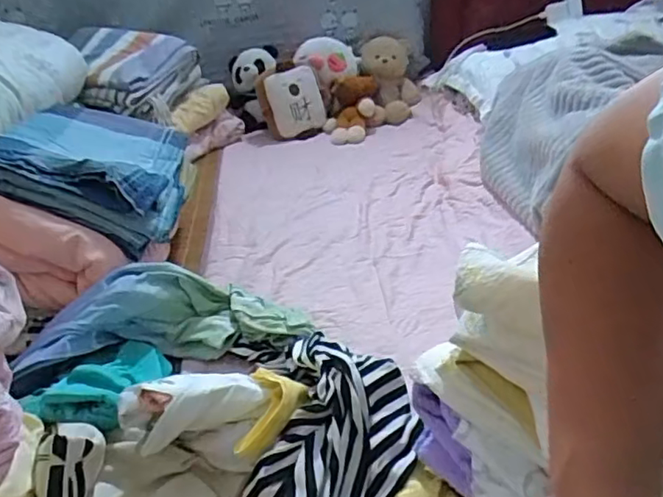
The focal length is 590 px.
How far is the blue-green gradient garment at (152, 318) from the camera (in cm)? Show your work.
Edge pixels: (11, 385), (314, 327)
Actual size ≈ 40.2 cm
Size in pixels = √((314 − 11)² + (385 − 327)²) = 309 px
Depth = focal length × actual size / size in pixels = 590 × 40.2 / 309 = 76.8 cm
